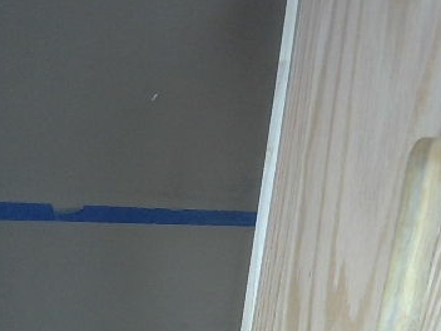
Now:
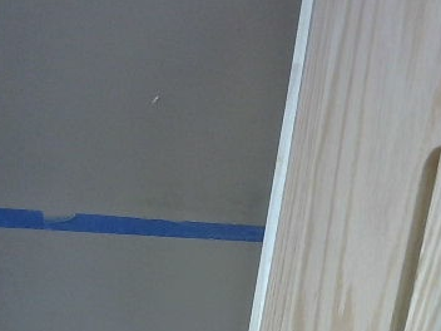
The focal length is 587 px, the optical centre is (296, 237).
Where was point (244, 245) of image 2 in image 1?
[238, 229]
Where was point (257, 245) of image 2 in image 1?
[250, 229]
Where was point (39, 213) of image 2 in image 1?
[49, 206]
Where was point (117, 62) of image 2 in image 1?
[118, 62]
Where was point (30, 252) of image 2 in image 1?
[42, 243]
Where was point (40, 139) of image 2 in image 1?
[49, 137]
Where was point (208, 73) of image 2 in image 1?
[202, 71]
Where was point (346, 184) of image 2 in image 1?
[336, 172]
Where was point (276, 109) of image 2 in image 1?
[264, 103]
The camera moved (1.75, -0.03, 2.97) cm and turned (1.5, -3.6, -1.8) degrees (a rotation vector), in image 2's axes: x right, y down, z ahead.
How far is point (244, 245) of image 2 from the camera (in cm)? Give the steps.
Same point in image 1: (238, 229)
Lens distortion: small
With the camera's turn undone = (238, 229) rotated by (-1.5, 3.6, 1.8) degrees = (275, 243)
Parallax in x = 275 - 244 = 31 px
Pixels from centre = 275 - 296 = -21 px
Depth = (focal length * move right - pixels from centre * move ahead) / parallax = (587 * 1.75 - (-21) * 2.97) / 31 = (1027.25 - (-62.37)) / 31 = 1089.62 / 31 = 35.1 cm
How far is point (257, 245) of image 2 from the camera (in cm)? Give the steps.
Same point in image 1: (250, 229)
Lens distortion: small
With the camera's turn undone = (250, 229) rotated by (-1.5, 3.6, 1.8) degrees = (287, 244)
Parallax in x = 287 - 257 = 30 px
Pixels from centre = 287 - 296 = -9 px
Depth = (focal length * move right - pixels from centre * move ahead) / parallax = (587 * 1.75 - (-9) * 2.97) / 30 = (1027.25 - (-26.73)) / 30 = 1053.98 / 30 = 35.1 cm
